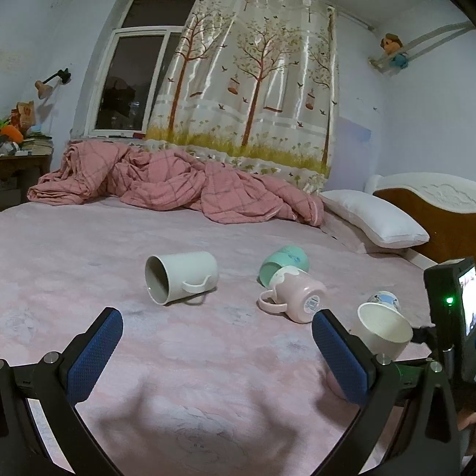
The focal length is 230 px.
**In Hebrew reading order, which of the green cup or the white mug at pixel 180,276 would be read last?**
The white mug.

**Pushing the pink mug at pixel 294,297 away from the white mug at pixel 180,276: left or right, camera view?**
Right.

